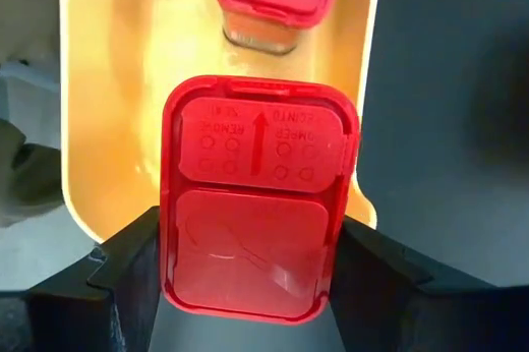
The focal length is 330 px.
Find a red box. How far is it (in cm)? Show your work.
Position in the image: (260, 133)
Endpoints: (243, 317), (265, 79)
Size in pixels = sqrt((265 - 243)**2 + (317 - 79)**2) = 239 px
Actual size ~ 6.3 cm
Depth = focal length * actual size / size in pixels = 330 * 6.3 / 239 = 8.7 cm
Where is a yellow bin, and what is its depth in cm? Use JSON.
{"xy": [142, 38], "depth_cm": 20.7}
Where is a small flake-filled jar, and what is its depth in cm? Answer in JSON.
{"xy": [272, 12], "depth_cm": 13.0}
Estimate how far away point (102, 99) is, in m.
0.175
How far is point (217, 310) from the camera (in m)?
0.091
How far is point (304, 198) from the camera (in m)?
0.082
